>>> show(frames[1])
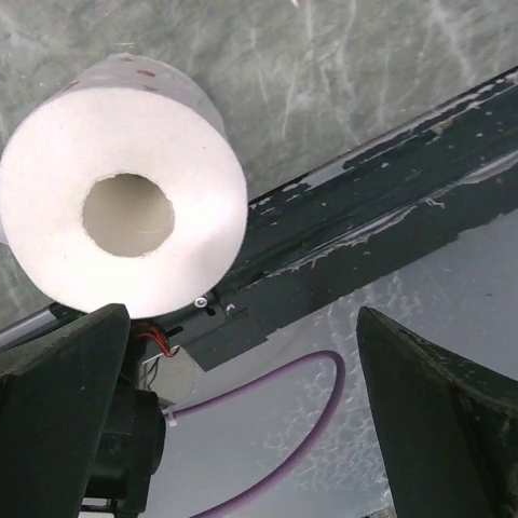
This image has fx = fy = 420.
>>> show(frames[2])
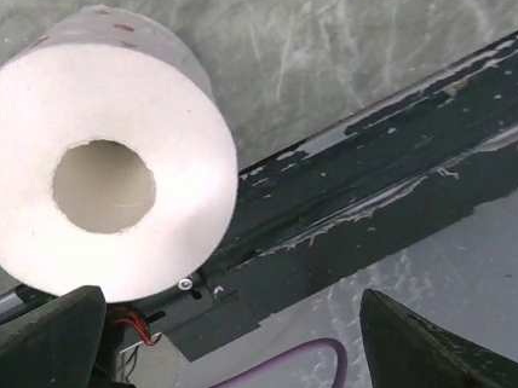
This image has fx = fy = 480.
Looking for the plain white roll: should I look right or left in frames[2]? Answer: left
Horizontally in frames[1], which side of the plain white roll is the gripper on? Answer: right
